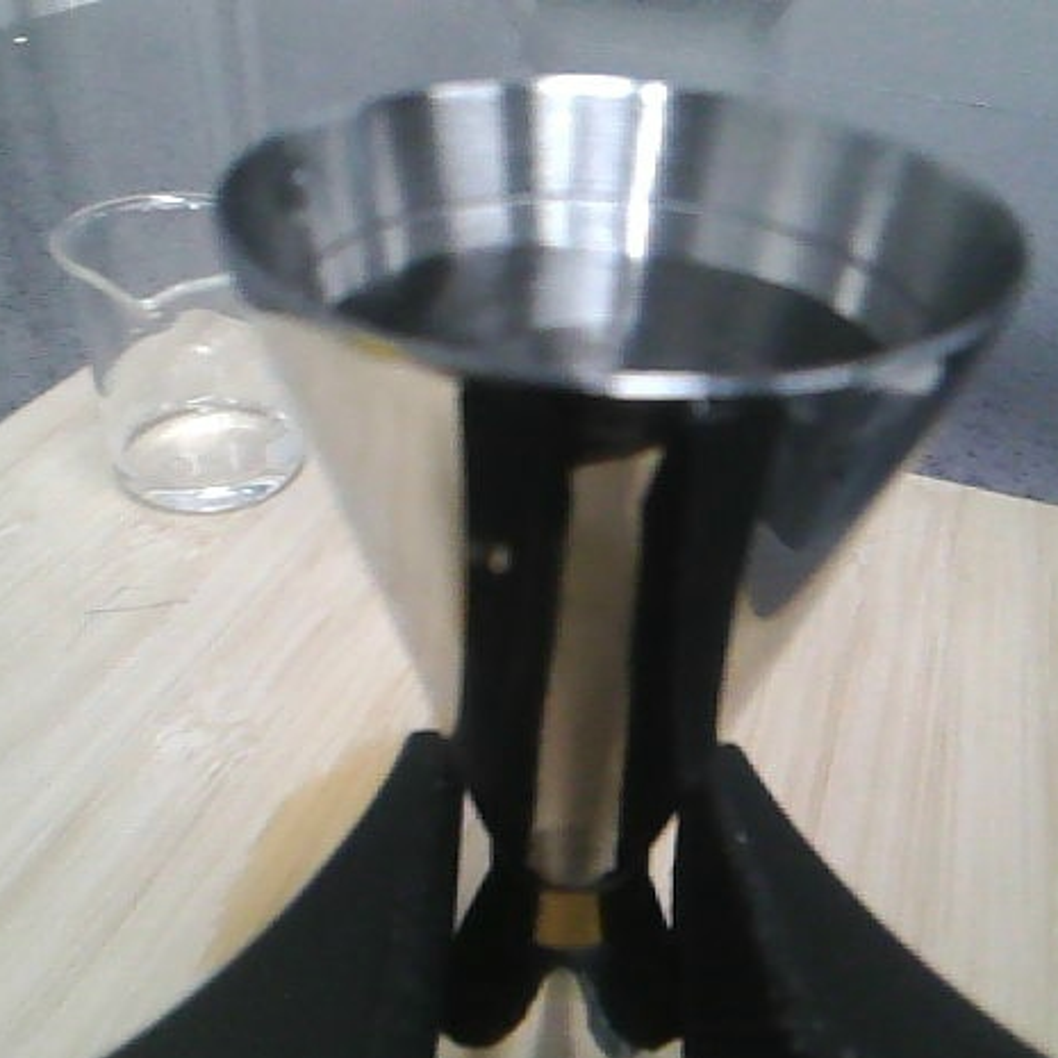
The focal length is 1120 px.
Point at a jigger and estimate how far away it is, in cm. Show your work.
Location: (613, 340)
Opposite edges: (575, 76), (575, 974)
Size in pixels = 974 - 76 = 898 px
Physical size: about 8.9 cm
Depth = focal length * physical size / size in pixels = 1120 * 8.9 / 898 = 11.1 cm
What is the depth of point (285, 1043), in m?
0.064
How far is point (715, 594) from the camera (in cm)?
8.0
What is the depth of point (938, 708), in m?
0.227
